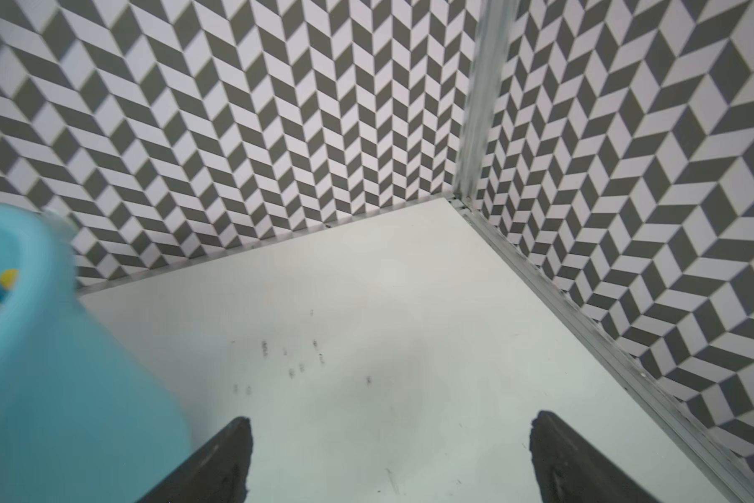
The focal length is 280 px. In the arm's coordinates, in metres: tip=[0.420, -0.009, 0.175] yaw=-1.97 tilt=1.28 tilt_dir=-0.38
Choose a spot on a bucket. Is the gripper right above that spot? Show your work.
Bucket: at (39, 392)
Going straight down, the gripper lands: below the picture
Error right in the picture ≈ -0.127 m
Error up in the picture ≈ 0.008 m
Picture right, in the arm's axes = (cos(yaw), sin(yaw)) = (cos(-1.97), sin(-1.97)) = (-0.389, -0.921)
Picture up, in the arm's axes = (-sin(yaw), cos(yaw)) = (0.921, -0.389)
Move = error right * picture right + error up * picture up = -0.127 * (-0.389, -0.921) + 0.008 * (0.921, -0.389) = (0.057, 0.114) m
Goal = tip + move = (0.420, -0.009) + (0.057, 0.114) = (0.477, 0.105) m
Length of the move = sqrt(0.057^2 + 0.114^2) = 0.127 m
Lined up (within 0.02 m)? 0.127 >= 0.02, so no
